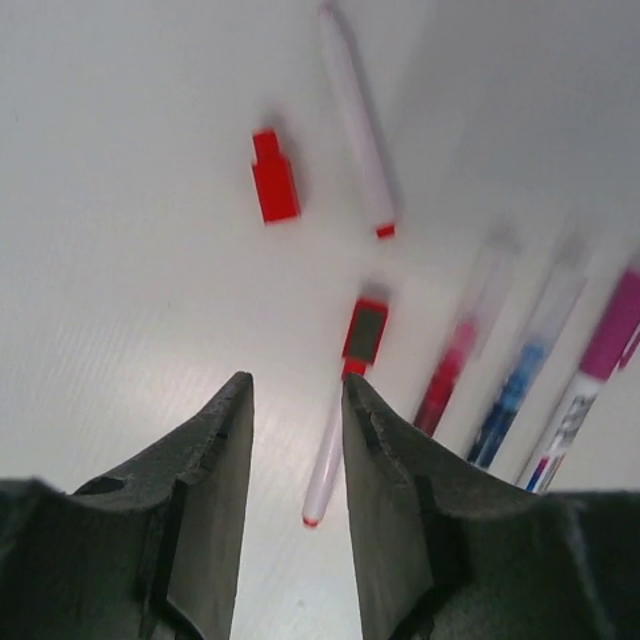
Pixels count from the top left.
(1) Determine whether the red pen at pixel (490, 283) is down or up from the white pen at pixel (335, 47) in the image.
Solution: down
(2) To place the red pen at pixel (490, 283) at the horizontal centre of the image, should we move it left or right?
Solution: left
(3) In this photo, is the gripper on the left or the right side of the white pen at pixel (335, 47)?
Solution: left
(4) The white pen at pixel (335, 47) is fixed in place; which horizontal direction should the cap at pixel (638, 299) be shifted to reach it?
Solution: left
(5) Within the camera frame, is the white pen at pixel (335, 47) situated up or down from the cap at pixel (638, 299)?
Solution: up
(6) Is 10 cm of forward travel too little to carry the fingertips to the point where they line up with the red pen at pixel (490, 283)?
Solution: no
